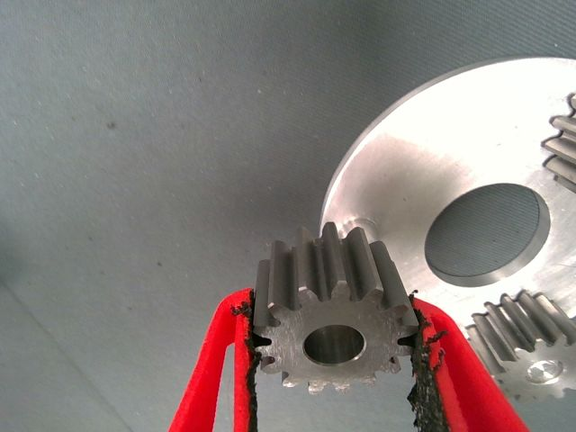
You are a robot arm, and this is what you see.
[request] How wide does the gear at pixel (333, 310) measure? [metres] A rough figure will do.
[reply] 0.04 m
